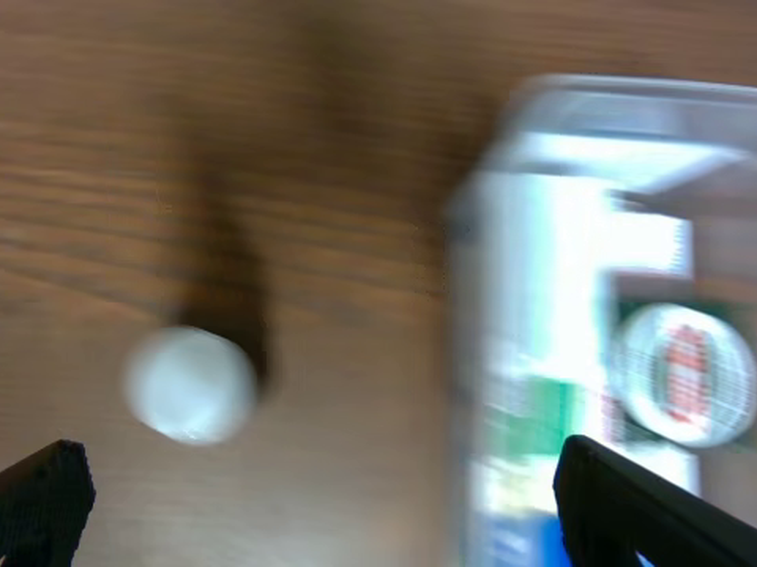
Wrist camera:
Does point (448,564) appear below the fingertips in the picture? Yes.
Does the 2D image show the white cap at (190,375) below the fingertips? No.
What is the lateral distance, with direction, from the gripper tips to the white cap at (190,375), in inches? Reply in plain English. The sideways correction needed to align the end effector with the white cap at (190,375) is 1.3 inches left.
